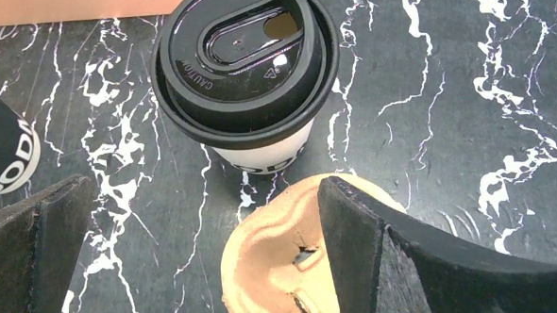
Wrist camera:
jaw tip to the glossy black round lid distance:
6.6 cm
jaw tip to the takeout coffee distance:
4.7 cm
